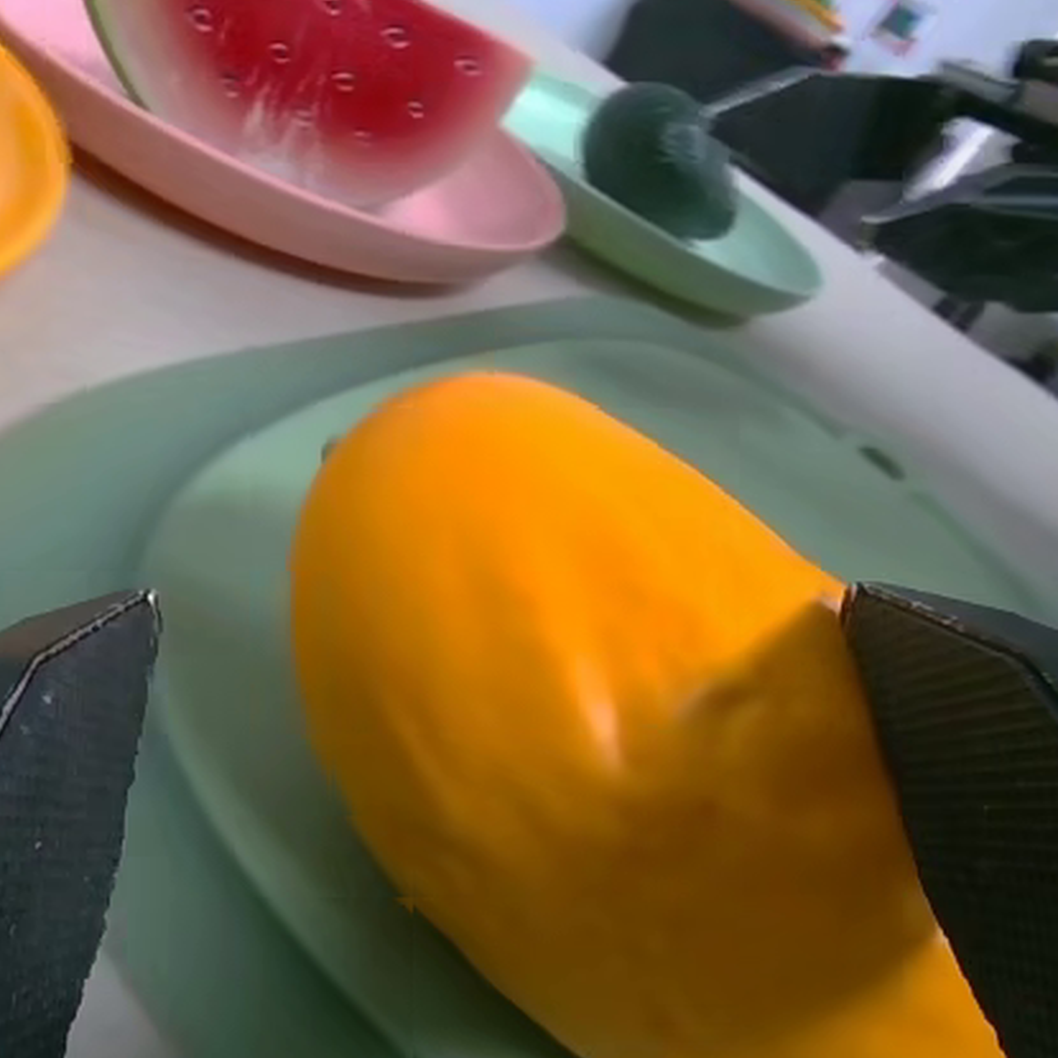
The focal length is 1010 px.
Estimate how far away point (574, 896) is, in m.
0.09
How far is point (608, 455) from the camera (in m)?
0.11
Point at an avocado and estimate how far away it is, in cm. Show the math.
Position in the image: (653, 159)
Edges: (594, 112), (736, 199)
Size in the image = sqrt((736 - 594)^2 + (199 - 112)^2) = 167 px
Actual size: about 6.7 cm
Depth = focal length * actual size / size in the image = 1010 * 6.7 / 167 = 40.5 cm
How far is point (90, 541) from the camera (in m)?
0.15
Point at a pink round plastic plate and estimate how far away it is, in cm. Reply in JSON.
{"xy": [495, 210], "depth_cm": 32.0}
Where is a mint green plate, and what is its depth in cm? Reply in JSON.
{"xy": [694, 268], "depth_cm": 36.0}
